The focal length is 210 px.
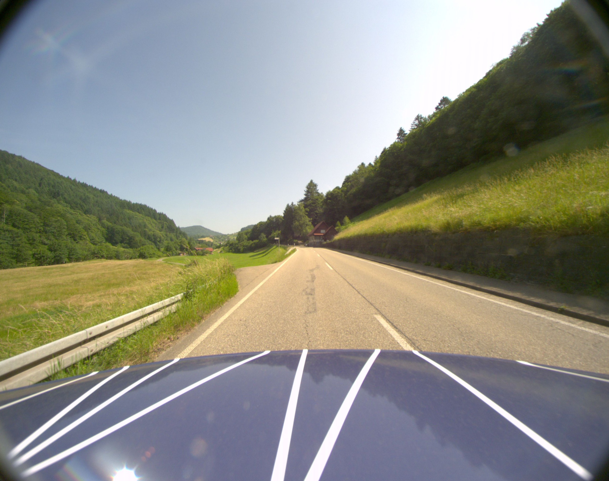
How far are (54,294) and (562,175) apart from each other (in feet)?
209

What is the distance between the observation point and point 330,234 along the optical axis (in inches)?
2535

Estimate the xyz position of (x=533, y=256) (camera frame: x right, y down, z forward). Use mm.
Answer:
(6922, 425, 6501)

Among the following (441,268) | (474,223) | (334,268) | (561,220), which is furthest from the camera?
(334,268)

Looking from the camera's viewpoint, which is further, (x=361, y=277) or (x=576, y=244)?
(x=361, y=277)

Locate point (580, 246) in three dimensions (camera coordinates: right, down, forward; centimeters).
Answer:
(693, 9, 539)

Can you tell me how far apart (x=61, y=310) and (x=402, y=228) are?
4123 cm

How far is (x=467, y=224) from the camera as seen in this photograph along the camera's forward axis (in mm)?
9460

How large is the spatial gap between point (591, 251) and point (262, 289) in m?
9.06

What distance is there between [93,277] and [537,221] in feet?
257

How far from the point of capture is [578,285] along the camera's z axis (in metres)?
5.32

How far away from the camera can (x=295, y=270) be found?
12.9 metres

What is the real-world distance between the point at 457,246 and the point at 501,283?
2762 mm

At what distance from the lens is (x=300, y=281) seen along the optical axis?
9165mm

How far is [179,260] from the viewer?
5365 millimetres

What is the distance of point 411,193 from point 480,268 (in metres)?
70.3

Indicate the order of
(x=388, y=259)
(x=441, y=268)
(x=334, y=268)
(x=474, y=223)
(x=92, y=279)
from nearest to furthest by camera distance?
(x=474, y=223) < (x=441, y=268) < (x=334, y=268) < (x=388, y=259) < (x=92, y=279)

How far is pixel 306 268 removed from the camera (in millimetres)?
13332

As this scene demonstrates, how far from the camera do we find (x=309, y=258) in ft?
68.8

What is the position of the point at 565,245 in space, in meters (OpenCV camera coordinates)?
(6.97, 0.07, 5.73)

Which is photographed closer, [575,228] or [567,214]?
[575,228]

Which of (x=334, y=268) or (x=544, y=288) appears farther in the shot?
(x=334, y=268)

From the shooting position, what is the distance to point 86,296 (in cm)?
3644
